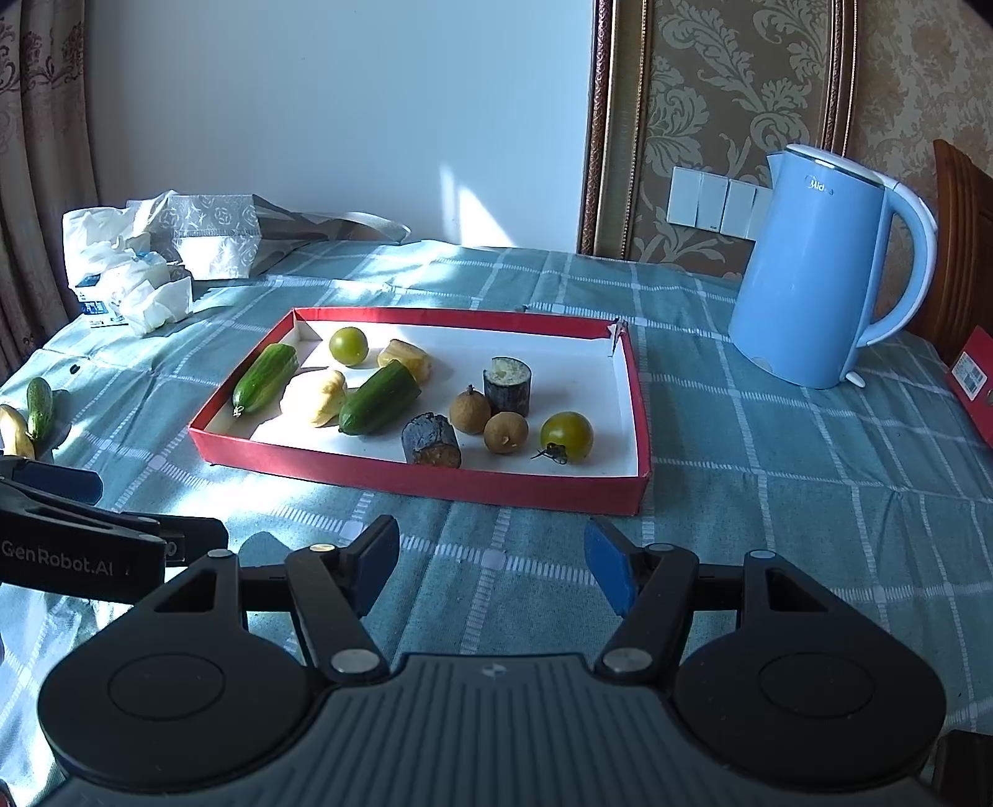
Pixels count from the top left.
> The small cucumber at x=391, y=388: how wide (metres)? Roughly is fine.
That'd be about 0.03 m.
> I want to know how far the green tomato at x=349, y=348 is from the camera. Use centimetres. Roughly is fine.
It's about 38 cm away.
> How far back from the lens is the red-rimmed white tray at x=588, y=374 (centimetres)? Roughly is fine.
Its depth is about 39 cm.
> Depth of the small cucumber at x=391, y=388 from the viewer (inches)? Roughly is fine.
I'd say 13 in.
